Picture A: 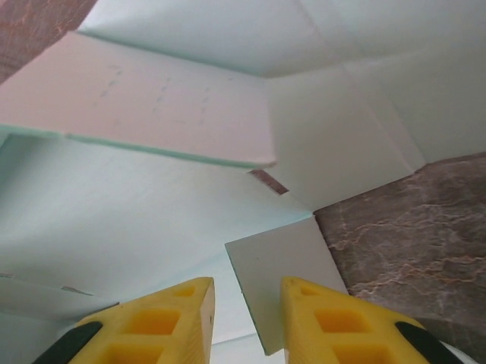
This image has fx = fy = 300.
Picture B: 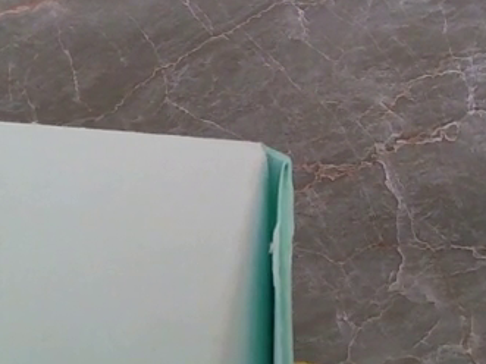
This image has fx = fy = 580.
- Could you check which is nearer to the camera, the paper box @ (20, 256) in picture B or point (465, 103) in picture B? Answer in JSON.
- {"value": "paper box @ (20, 256) in picture B"}
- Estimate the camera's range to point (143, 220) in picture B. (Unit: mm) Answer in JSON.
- {"value_mm": 69}
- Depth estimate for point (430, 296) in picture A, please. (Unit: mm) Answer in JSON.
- {"value_mm": 100}
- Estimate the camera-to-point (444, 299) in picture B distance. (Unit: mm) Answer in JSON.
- {"value_mm": 156}
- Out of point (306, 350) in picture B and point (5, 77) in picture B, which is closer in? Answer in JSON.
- {"value": "point (306, 350) in picture B"}
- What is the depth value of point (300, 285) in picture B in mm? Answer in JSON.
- {"value_mm": 163}
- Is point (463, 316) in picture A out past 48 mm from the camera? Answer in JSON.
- {"value": true}
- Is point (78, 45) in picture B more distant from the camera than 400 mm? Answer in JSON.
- {"value": false}
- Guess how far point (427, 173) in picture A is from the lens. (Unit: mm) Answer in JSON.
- {"value_mm": 103}
